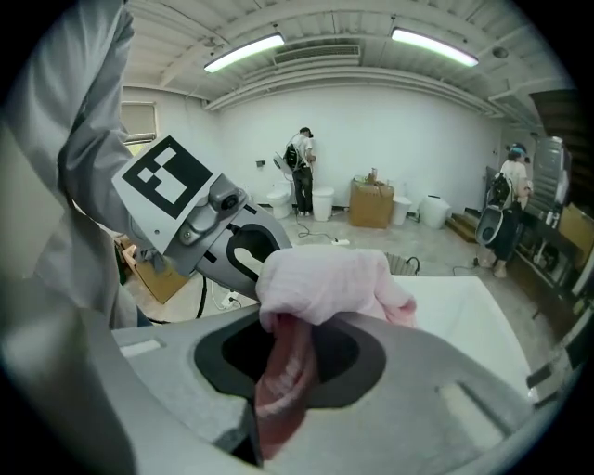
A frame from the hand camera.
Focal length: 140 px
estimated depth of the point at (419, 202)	2245 millimeters.
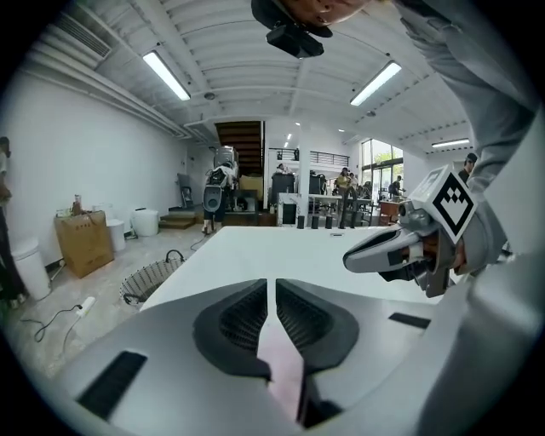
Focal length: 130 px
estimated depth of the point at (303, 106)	2449 millimeters.
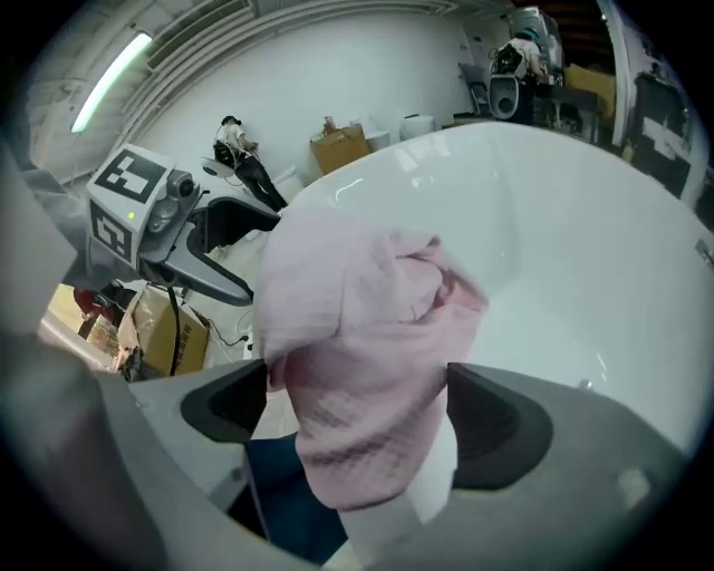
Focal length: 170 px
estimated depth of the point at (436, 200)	408 millimeters.
